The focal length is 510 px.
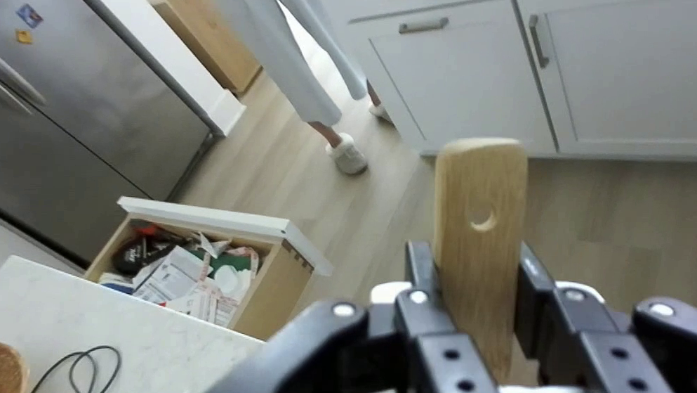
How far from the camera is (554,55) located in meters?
1.304

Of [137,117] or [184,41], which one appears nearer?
[137,117]

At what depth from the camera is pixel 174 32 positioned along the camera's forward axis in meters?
2.714

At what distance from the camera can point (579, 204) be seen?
62.61 inches

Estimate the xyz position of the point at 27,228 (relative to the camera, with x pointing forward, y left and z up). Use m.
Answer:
(2.175, 1.314, -0.135)

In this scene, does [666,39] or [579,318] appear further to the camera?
[666,39]

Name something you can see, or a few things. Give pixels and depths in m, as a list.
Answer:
- spoon (481, 195): 0.139 m

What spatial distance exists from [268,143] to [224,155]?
291 millimetres

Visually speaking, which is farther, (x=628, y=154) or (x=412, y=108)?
(x=412, y=108)

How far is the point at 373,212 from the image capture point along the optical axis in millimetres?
1975

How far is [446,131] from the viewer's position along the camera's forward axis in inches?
68.79

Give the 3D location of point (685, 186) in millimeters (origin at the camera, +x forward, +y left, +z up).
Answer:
(1453, -974, 29)

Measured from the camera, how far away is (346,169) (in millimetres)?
2157

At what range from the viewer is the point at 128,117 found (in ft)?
7.965

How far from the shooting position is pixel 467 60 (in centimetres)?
143.8

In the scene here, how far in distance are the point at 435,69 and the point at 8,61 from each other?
5.385ft

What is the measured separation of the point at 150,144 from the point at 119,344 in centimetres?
196.0

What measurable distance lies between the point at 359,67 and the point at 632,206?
98.1 cm
